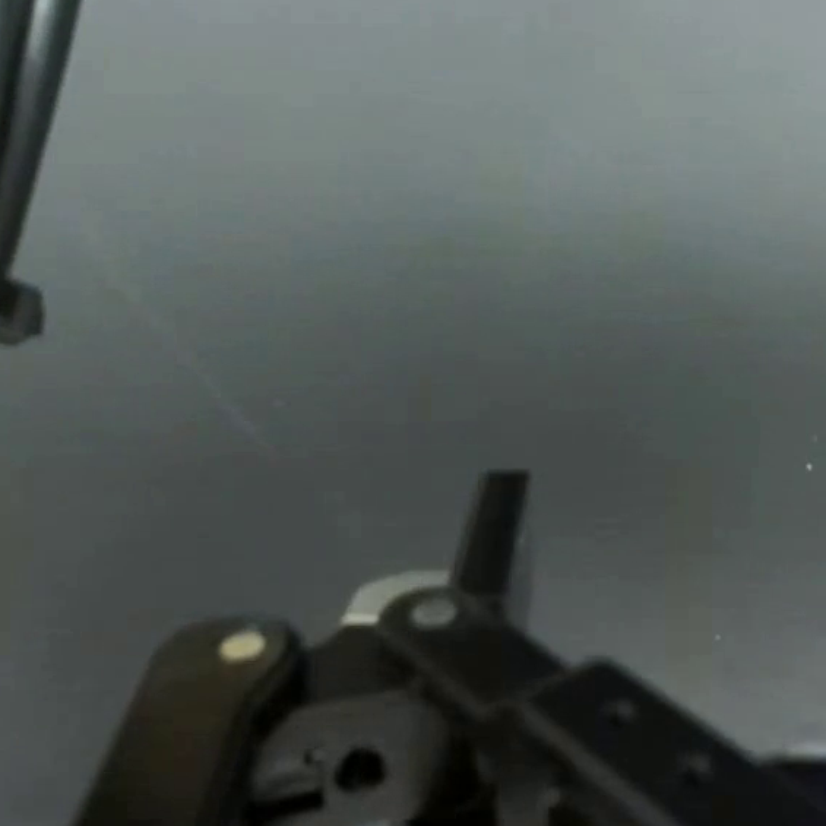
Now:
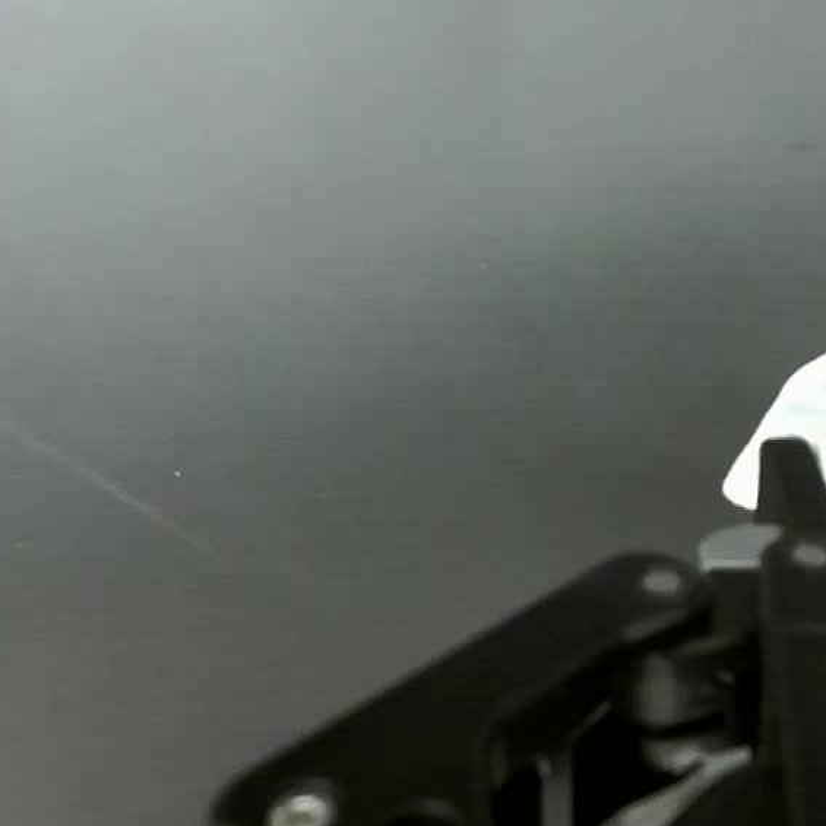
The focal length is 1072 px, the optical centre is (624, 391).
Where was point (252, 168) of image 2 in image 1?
[423, 205]
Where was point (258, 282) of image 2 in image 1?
[396, 284]
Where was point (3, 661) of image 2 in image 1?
[76, 506]
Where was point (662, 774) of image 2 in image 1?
on the gripper
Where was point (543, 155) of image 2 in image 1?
[634, 261]
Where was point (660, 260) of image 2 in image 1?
[690, 356]
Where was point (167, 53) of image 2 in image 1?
[391, 107]
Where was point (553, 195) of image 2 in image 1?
[631, 289]
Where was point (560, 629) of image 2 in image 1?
on the gripper
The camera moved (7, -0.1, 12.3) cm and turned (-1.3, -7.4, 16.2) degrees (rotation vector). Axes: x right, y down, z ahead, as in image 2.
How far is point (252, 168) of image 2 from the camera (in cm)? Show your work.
Match in image 1: (423, 205)
Lens distortion: small
With the camera's turn undone = (423, 205) rotated by (1.3, 7.4, -16.2) degrees = (515, 227)
Parallax in x = 515 - 252 = 263 px
Pixels from centre = 515 - 624 = -109 px
Depth = (focal length × move right - pixels from centre × move ahead) / parallax = (1072 × 7 - (-109) × 12.3) / 263 = (7504 - (-1340.7)) / 263 = 8844.7 / 263 = 33.6 cm
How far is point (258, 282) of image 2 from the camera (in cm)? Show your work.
Match in image 1: (396, 284)
Lens distortion: small
With the camera's turn undone = (396, 284) rotated by (1.3, 7.4, -16.2) degrees = (512, 310)
Parallax in x = 512 - 258 = 254 px
Pixels from centre = 512 - 624 = -112 px
Depth = (focal length × move right - pixels from centre × move ahead) / parallax = (1072 × 7 - (-112) × 12.3) / 254 = (7504 - (-1377.6)) / 254 = 8881.6 / 254 = 35.0 cm
